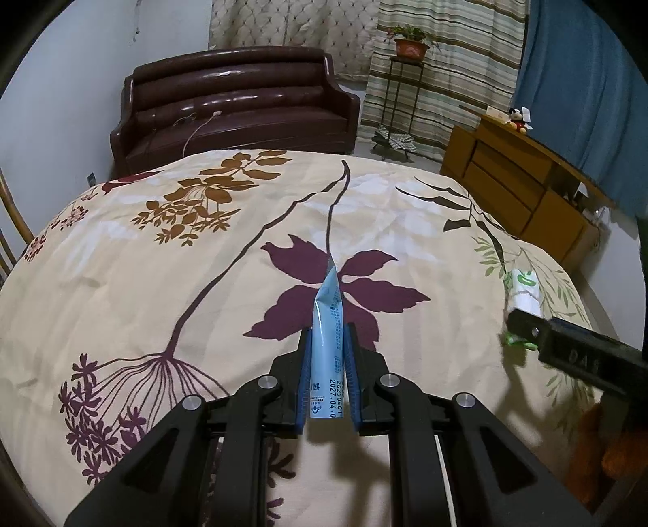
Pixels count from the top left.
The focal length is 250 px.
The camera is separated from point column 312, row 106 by 1876 millimeters.
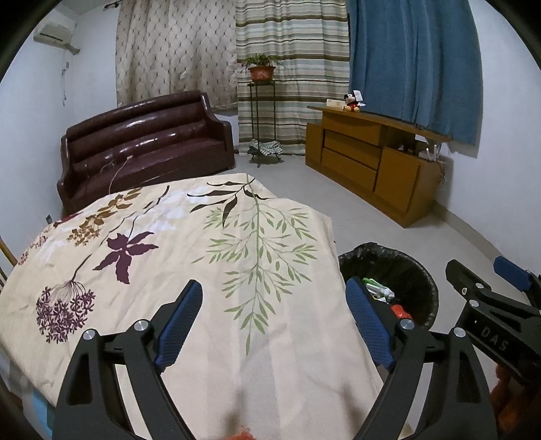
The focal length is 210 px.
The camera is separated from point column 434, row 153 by 1012 millimeters.
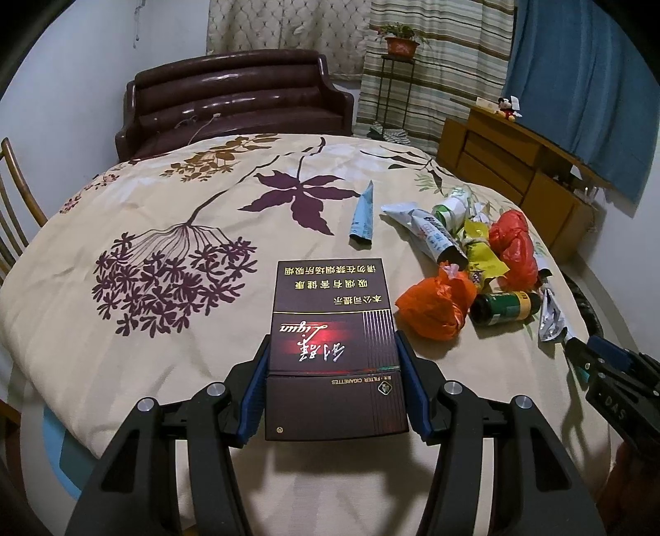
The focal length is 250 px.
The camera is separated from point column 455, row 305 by 145 millimeters.
